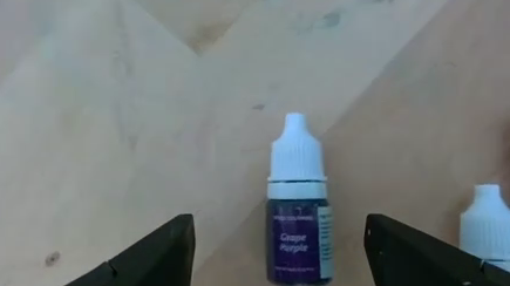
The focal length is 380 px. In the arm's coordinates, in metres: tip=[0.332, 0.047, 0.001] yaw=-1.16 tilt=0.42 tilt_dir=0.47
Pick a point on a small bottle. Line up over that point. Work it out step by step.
Small bottle: at (299, 211)
Going straight down, the gripper lands at: (278, 227)
Offset right in the image ≈ 0.006 m
Offset up in the image ≈ 0.005 m
Image right, in the arm's axes = (cos(yaw), sin(yaw)) = (cos(-1.16), sin(-1.16)) = (0.399, -0.917)
Image up, in the arm's axes = (-sin(yaw), cos(yaw)) = (0.917, 0.399)
Move = offset right × image right + offset up × image up = 0.006 × (0.399, -0.917) + 0.005 × (0.917, 0.399) = (0.007, -0.004) m
Target = tip + move = (0.332, 0.047) + (0.007, -0.004) = (0.339, 0.043) m
Length of the move = √(0.007² + (-0.004)²) = 0.008 m
Lined up already (within 0.02 m)? 0.008 < 0.02, so yes
